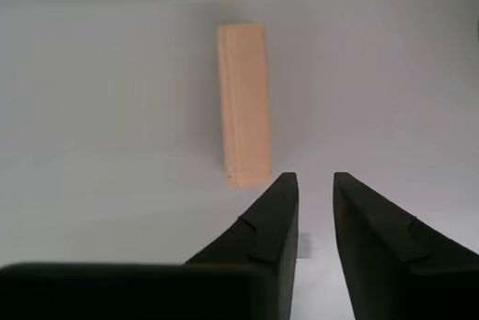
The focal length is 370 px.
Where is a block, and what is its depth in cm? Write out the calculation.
Position in the image: (241, 41)
Endpoints: (240, 24), (250, 187)
Apparent size = √((250 - 240)² + (187 - 24)²) = 163 px
Physical size ≈ 12.2 cm
Distance = focal length × physical size / apparent size = 370 × 12.2 / 163 = 27.7 cm
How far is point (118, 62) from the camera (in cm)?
32.5
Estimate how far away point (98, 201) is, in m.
0.323
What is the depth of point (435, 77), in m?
0.346
